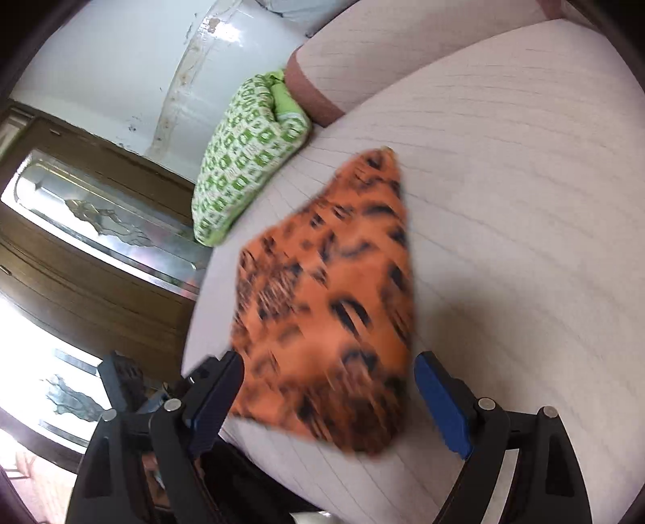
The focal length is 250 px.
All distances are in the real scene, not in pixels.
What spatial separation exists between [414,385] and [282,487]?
18.5 cm

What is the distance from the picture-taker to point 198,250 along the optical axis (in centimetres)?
111.6

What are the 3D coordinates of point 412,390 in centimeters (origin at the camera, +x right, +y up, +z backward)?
(6.0, -7.6, -15.7)

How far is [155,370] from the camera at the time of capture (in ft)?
2.950

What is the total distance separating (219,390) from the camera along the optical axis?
8.3 centimetres

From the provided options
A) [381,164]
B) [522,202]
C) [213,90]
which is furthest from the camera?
[213,90]

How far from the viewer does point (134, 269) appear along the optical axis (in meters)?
0.878

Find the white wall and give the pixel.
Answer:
(141, 52)

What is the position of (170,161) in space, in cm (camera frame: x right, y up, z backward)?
(-82.1, 63.0, -101.4)

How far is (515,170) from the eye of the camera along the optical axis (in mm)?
150

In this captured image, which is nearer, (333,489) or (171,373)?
(333,489)

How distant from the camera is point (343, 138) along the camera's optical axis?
16.84 inches

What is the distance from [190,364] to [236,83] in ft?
3.295

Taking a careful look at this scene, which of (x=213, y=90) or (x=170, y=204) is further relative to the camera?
(x=170, y=204)

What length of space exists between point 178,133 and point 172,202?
1.172ft

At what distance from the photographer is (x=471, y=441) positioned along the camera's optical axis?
56 mm

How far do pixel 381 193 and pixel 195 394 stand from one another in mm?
220

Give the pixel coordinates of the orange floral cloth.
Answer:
(330, 306)

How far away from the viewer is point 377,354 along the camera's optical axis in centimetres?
16.4
